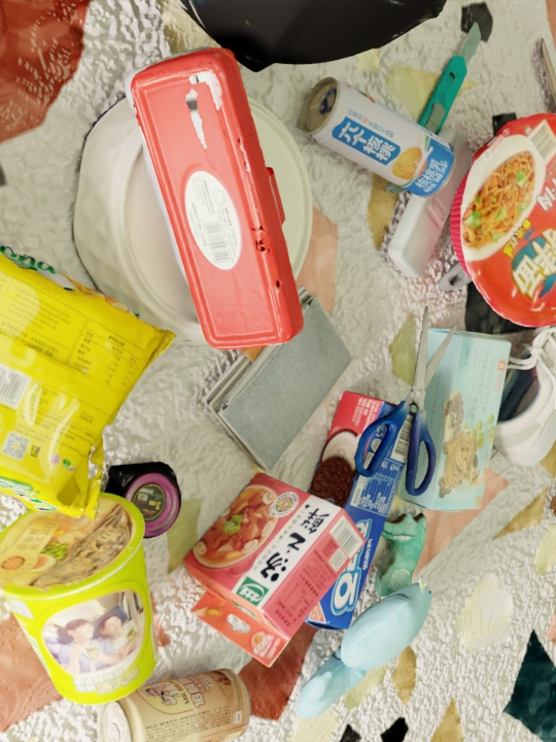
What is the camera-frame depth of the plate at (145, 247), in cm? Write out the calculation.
Edge pixels: (121, 98), (199, 344)
True size across the line of sight ≈ 19.5 cm
Apparent size = √((199 − 121)² + (344 − 98)²) = 258 px
Focal length ≈ 940 px
Distance = focal length × true size ÷ apparent size = 940 × 19.5 ÷ 258 = 71.0 cm
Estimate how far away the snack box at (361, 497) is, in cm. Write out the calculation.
Edge pixels: (375, 397), (331, 630)
True size across the line of sight ≈ 21.2 cm
Apparent size = √((375 − 331)² + (630 − 397)²) = 237 px
Distance = focal length × true size ÷ apparent size = 940 × 21.2 ÷ 237 = 84.1 cm
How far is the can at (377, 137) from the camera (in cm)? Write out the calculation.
Edge pixels: (307, 99), (449, 178)
True size across the line of sight ≈ 13.7 cm
Apparent size = √((449 − 307)² + (178 − 99)²) = 162 px
Distance = focal length × true size ÷ apparent size = 940 × 13.7 ÷ 162 = 79.5 cm
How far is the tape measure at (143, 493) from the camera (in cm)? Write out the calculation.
Edge pixels: (104, 491), (180, 491)
True size across the line of sight ≈ 5.8 cm
Apparent size = 180 − 104 = 76 px
Distance = focal length × true size ÷ apparent size = 940 × 5.8 ÷ 76 = 71.7 cm
